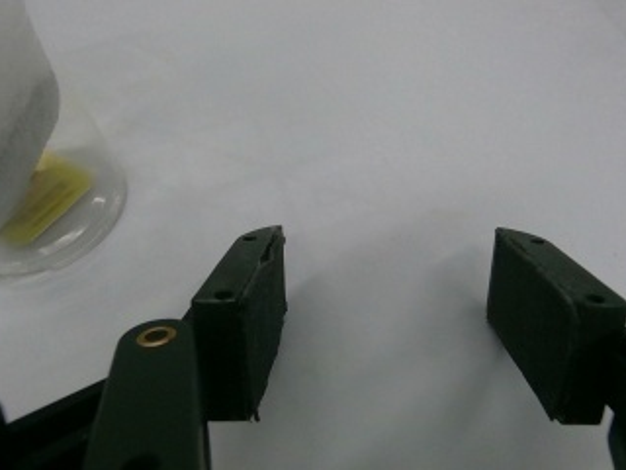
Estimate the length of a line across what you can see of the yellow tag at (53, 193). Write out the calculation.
True size ≈ 3.0 cm
Opposite edges: (24, 246), (71, 162)
Size in pixels = √((71 - 24)² + (246 - 162)²) = 96 px
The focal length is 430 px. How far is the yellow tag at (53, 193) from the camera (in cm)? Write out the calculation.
Distance = focal length × true size / size in pixels = 430 × 3.0 / 96 = 13.4 cm
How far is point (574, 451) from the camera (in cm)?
9.4
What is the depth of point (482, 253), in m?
0.121
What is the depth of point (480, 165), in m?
0.138
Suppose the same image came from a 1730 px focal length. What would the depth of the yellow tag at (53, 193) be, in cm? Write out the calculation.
Distance = focal length × true size / size in pixels = 1730 × 3.0 / 96 = 54.1 cm
